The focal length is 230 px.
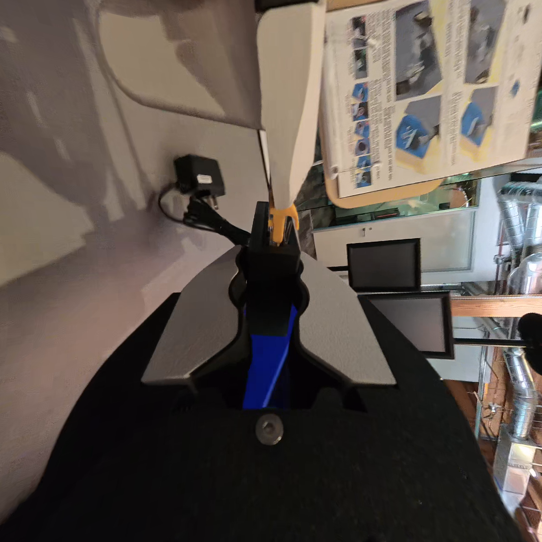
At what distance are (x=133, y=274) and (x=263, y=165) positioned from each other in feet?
1.207

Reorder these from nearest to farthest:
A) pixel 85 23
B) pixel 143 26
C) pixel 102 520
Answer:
pixel 102 520, pixel 143 26, pixel 85 23

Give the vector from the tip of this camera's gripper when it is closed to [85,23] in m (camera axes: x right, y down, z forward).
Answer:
(-0.139, -0.176, 0.029)

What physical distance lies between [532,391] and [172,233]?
4909 mm

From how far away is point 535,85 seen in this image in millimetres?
448

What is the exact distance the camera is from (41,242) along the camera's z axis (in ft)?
0.463

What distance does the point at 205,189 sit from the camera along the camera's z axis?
25.0cm

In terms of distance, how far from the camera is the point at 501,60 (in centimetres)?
40.2

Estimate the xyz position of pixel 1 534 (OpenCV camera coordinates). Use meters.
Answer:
(-0.138, 0.135, 0.116)

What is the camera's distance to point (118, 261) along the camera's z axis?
185mm

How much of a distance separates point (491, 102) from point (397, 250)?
2.231ft

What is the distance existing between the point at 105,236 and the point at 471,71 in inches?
24.13

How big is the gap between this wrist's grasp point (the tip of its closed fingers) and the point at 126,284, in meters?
0.131

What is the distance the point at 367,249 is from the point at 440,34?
0.797m

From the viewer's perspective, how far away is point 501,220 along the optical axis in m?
3.228

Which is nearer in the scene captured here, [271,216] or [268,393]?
[271,216]

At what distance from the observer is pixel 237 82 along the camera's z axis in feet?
0.210

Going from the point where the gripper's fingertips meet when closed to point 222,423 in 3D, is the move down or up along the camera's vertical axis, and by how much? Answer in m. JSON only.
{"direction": "down", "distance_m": 0.043}

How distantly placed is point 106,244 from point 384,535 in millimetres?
212

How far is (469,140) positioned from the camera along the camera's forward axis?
1.411 ft

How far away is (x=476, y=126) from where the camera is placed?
1.397 feet

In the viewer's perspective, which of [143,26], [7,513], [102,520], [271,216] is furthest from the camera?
[7,513]

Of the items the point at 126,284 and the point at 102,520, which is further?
the point at 126,284

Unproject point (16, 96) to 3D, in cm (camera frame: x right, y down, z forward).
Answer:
(-15.0, -10.3, 13.4)

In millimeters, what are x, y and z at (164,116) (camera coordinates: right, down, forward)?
(-111, -161, 237)

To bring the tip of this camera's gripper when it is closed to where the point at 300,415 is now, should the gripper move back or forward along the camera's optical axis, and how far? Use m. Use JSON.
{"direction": "back", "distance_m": 0.091}

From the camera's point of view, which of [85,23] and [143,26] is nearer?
[143,26]
